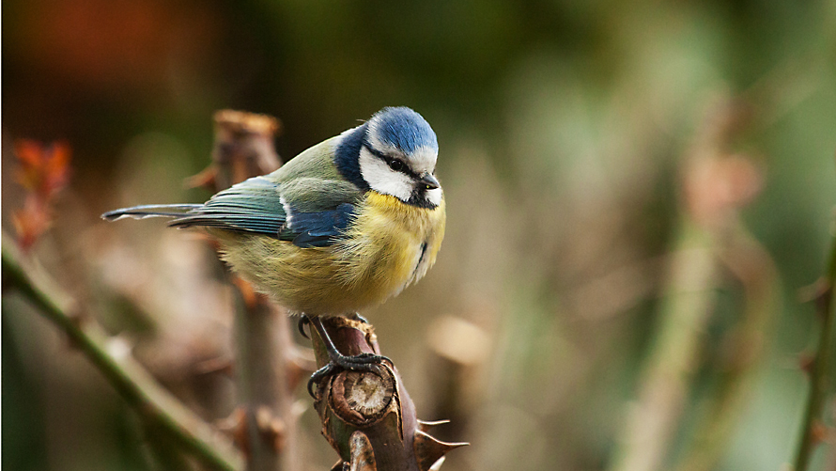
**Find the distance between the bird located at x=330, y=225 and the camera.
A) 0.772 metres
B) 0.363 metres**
B) 0.363 metres

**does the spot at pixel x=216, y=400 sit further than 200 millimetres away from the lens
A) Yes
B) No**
A) Yes

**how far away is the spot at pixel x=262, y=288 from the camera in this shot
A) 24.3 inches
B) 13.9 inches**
B) 13.9 inches

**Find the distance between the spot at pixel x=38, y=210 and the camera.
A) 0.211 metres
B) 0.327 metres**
B) 0.327 metres

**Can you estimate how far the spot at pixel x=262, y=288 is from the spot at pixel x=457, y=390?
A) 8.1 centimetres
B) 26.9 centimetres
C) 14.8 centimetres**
A) 8.1 centimetres

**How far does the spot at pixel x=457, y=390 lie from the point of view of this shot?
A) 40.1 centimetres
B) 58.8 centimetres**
A) 40.1 centimetres

